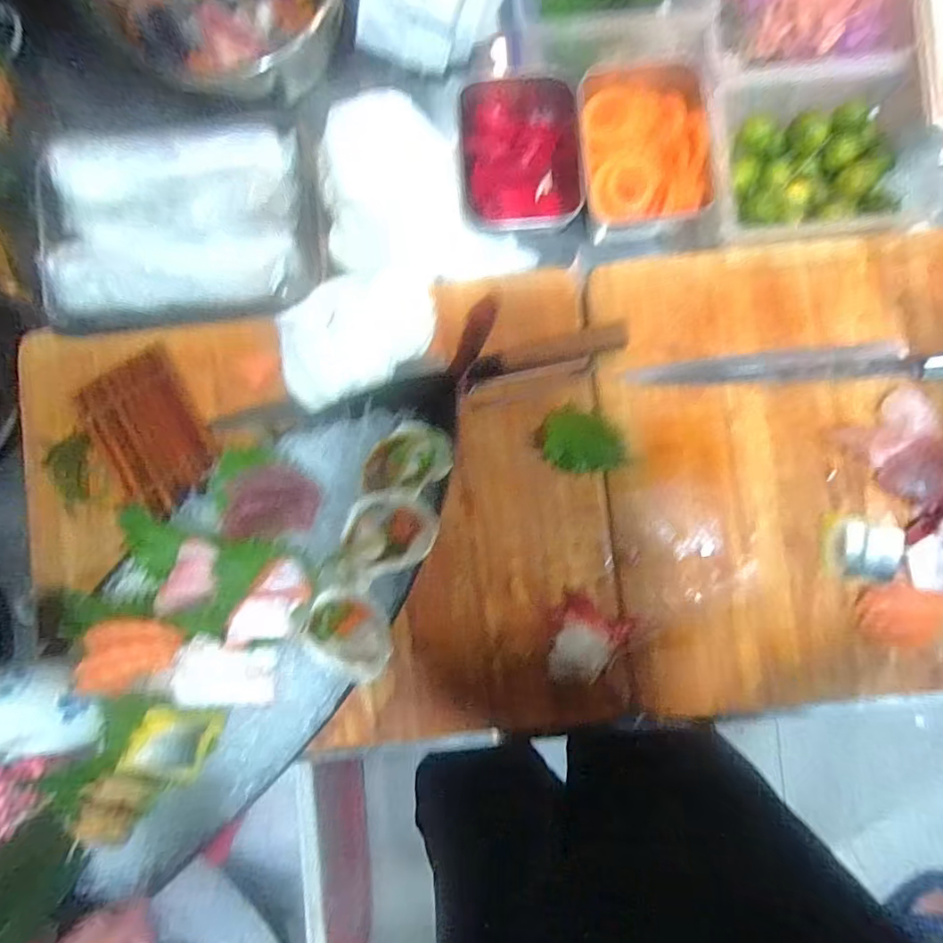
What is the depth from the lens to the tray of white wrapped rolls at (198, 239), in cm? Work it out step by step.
Edge pixels: (36, 225), (324, 225)
True span parallel to the image plane ≈ 25.2 cm
Apparent span = 324 − 36 = 288 px
Focal length ≈ 550 px
Distance from the camera = focal length × true span ÷ apparent span = 550 × 25.2 ÷ 288 = 48.1 cm
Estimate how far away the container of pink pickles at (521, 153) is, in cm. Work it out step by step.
Edge pixels: (522, 75), (521, 231)
True span parallel to the image plane ≈ 14.1 cm
Apparent span = √((522 − 521)² + (231 − 75)²) = 156 px
Distance from the camera = focal length × true span ÷ apparent span = 550 × 14.1 ÷ 156 = 49.7 cm
